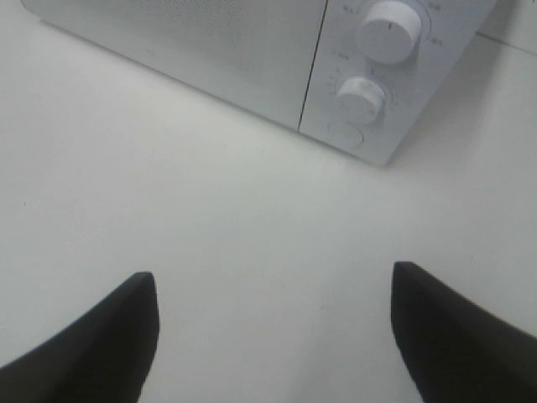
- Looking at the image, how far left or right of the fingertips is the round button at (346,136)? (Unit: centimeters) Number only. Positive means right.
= 8
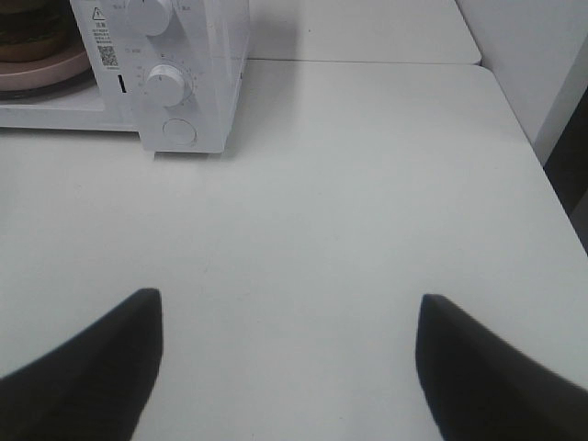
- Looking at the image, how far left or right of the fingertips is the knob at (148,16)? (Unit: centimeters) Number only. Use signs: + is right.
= -12
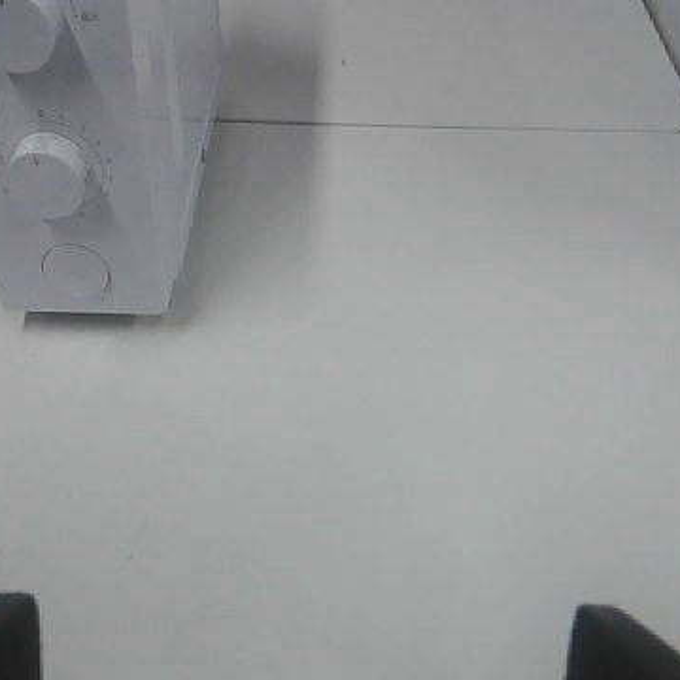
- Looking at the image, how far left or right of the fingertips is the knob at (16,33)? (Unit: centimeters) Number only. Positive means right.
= -12
